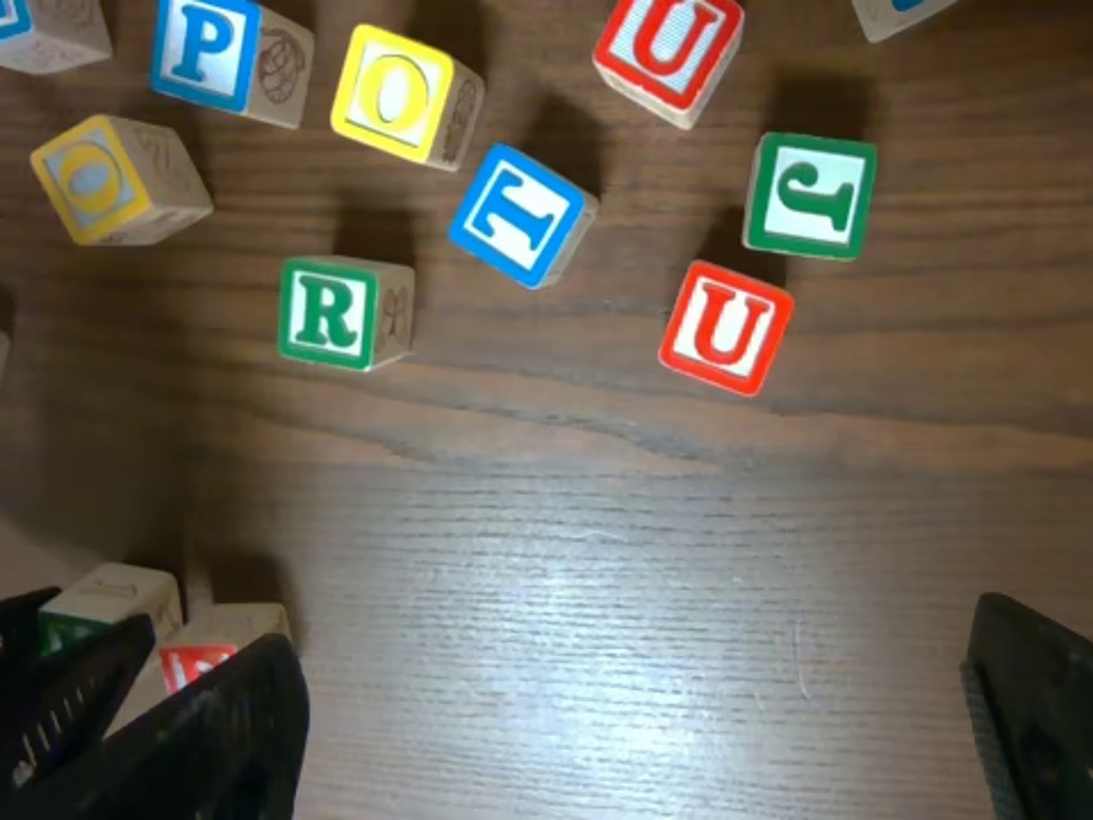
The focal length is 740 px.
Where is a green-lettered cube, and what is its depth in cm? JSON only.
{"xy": [814, 171], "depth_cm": 19.3}
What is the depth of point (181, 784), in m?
0.070
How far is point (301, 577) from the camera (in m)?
0.273
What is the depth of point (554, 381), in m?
0.245
